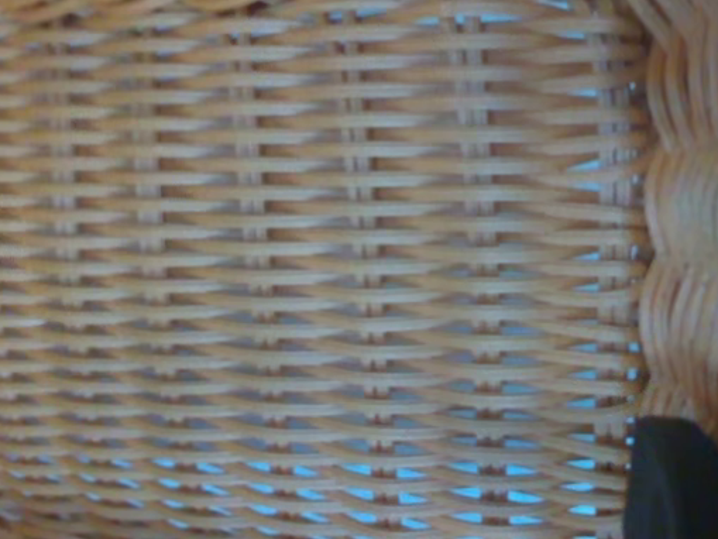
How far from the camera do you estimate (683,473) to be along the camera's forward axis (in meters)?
0.105

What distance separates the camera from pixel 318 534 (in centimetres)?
18.3

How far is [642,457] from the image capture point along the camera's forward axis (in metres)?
0.118

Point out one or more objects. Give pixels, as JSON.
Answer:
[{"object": "basket weave", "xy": [303, 246]}]

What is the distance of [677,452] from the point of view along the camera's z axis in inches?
4.35
